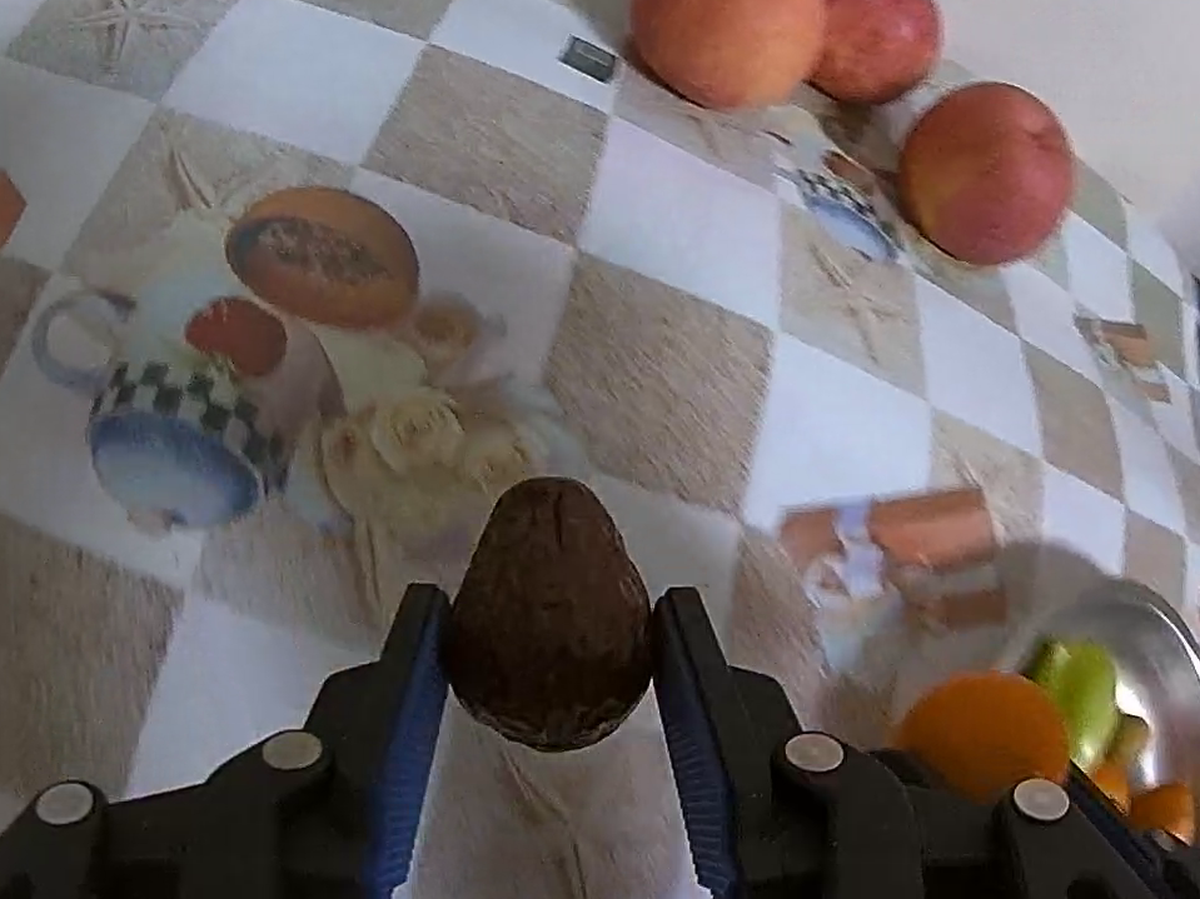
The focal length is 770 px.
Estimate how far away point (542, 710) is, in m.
0.11
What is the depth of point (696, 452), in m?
0.21
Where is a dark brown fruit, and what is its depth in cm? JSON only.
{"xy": [546, 620], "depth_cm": 10.8}
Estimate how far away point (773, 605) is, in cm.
20.6
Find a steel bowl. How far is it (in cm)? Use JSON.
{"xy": [1158, 660], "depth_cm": 23.1}
